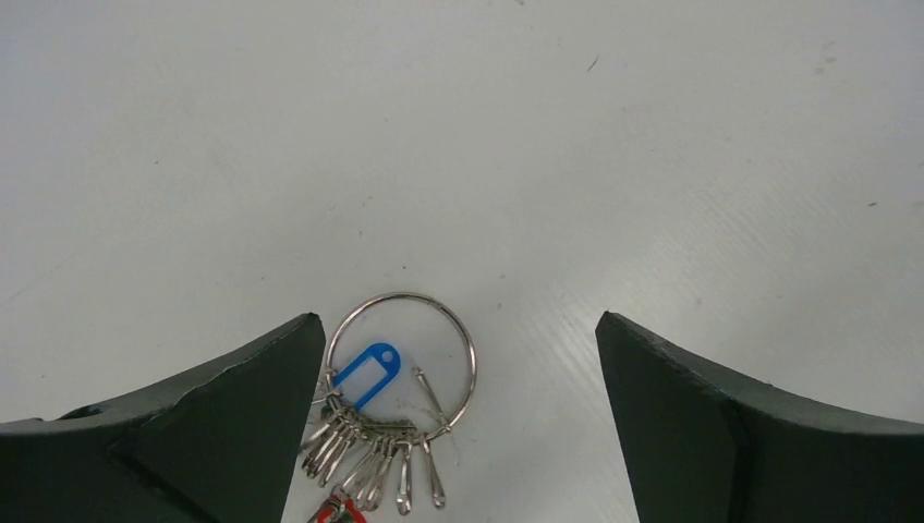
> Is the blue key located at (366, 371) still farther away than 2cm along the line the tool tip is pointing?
Yes
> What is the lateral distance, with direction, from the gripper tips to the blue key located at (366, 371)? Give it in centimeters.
Left: 5.5cm
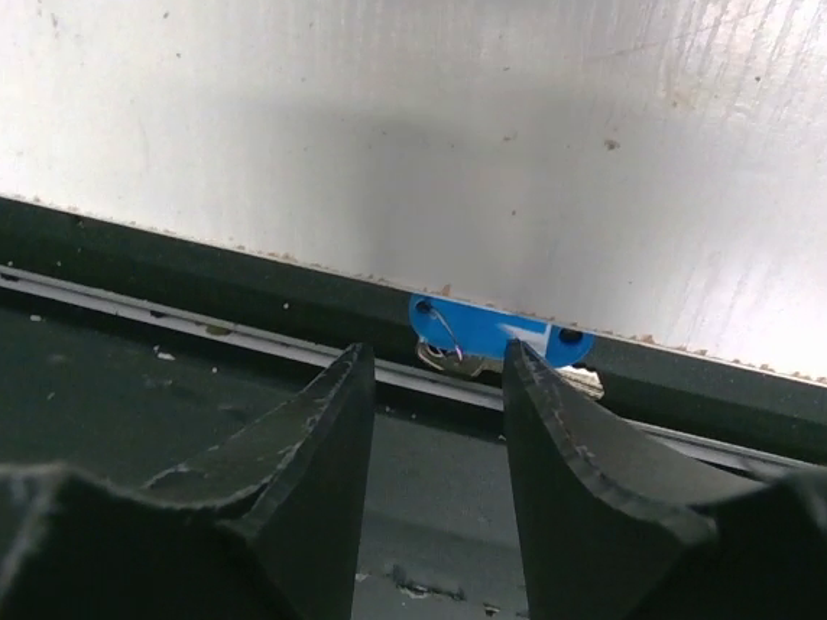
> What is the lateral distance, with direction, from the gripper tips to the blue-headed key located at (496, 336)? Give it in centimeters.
Right: 1.4cm
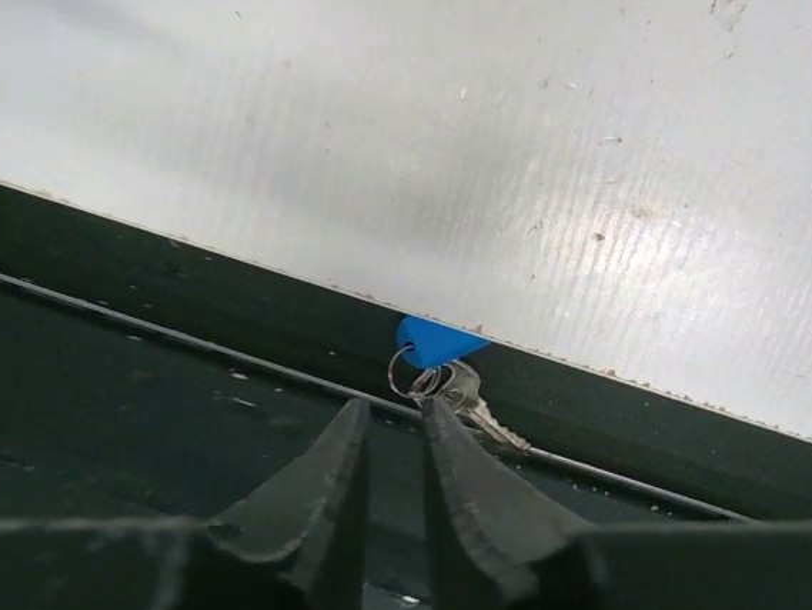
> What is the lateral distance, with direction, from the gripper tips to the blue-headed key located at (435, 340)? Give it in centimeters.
Right: 1.3cm
